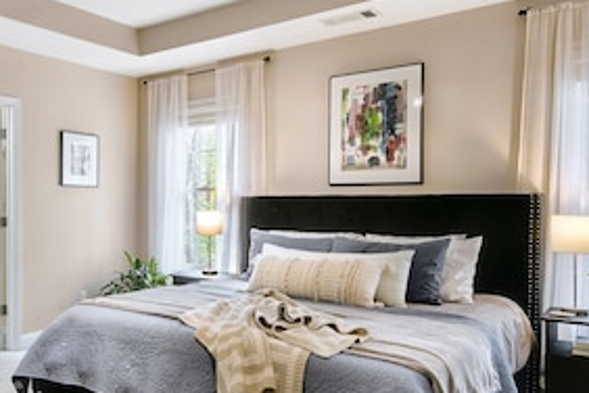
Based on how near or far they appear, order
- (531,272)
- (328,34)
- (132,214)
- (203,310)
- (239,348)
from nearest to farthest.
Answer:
(239,348)
(203,310)
(531,272)
(328,34)
(132,214)

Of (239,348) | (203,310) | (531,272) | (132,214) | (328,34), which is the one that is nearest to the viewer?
(239,348)

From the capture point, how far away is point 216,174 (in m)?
5.33

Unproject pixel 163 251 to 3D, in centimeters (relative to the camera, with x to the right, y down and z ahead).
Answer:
(-129, 54, 543)

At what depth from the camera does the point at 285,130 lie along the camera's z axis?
4.98 meters

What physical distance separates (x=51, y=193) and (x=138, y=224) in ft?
3.81

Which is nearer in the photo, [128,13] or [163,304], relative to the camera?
[163,304]

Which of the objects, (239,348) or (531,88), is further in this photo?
(531,88)

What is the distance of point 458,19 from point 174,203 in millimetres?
2776

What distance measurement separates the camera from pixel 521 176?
4118 millimetres

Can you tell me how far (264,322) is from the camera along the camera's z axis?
252cm

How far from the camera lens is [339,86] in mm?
4748

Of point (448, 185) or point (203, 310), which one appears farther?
point (448, 185)

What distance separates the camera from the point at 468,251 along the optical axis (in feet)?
12.9

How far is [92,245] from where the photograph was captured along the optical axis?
17.1ft

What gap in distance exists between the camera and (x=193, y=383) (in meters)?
2.40

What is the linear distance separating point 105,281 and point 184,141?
5.20 ft

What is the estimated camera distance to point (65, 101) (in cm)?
495

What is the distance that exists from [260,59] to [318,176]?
1.16m

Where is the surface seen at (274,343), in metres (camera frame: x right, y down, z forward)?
(-0.10, 0.60, 2.32)

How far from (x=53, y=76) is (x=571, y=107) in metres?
3.89

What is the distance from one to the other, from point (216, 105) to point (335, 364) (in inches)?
138

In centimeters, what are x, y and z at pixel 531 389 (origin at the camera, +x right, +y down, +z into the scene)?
(138, 119, 386)
